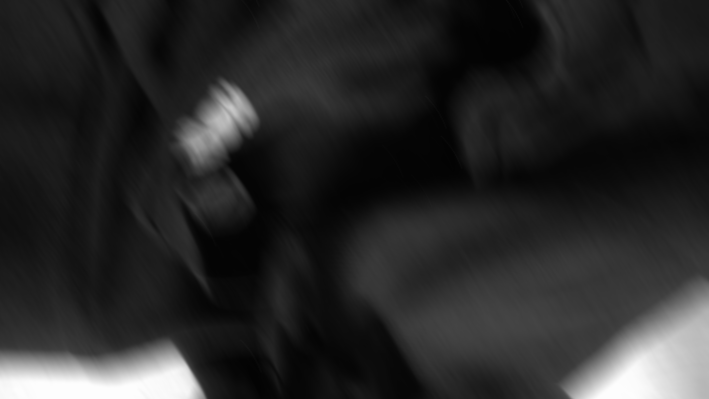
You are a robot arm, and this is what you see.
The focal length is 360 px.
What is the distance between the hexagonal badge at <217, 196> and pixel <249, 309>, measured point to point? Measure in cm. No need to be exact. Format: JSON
{"answer_cm": 4}
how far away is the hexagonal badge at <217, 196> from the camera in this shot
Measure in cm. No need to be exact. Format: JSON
{"answer_cm": 11}
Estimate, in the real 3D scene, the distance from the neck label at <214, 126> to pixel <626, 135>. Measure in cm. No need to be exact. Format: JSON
{"answer_cm": 14}
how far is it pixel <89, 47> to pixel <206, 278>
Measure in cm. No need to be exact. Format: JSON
{"answer_cm": 7}
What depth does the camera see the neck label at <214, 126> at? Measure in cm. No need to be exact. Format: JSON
{"answer_cm": 9}
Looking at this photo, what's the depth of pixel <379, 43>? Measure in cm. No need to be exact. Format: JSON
{"answer_cm": 10}
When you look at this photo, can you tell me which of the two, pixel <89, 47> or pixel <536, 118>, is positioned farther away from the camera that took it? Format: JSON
{"answer": "pixel <536, 118>"}
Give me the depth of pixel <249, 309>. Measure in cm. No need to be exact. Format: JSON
{"answer_cm": 11}
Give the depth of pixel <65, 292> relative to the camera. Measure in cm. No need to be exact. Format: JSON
{"answer_cm": 10}
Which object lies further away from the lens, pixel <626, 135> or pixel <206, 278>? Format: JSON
{"answer": "pixel <626, 135>"}
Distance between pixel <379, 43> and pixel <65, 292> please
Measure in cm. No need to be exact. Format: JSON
{"answer_cm": 11}
